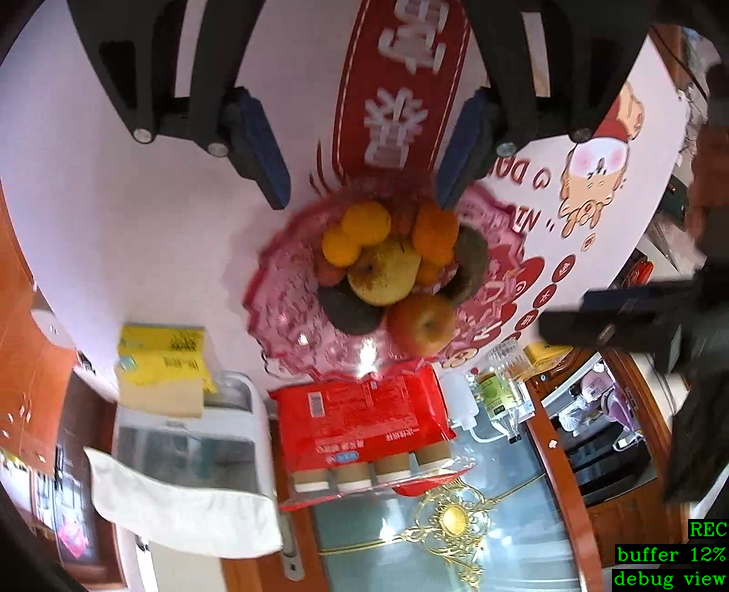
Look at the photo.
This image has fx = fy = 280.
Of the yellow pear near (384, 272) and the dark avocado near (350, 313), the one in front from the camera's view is the yellow pear.
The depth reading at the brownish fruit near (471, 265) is 10 in.
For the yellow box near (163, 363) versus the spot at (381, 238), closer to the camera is the spot at (381, 238).
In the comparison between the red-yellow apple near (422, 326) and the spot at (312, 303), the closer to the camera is the red-yellow apple near (422, 326).
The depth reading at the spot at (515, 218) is 12 in.
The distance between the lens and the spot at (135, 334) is 11 in.
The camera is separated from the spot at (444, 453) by 14 in.
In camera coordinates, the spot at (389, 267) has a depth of 9 in.
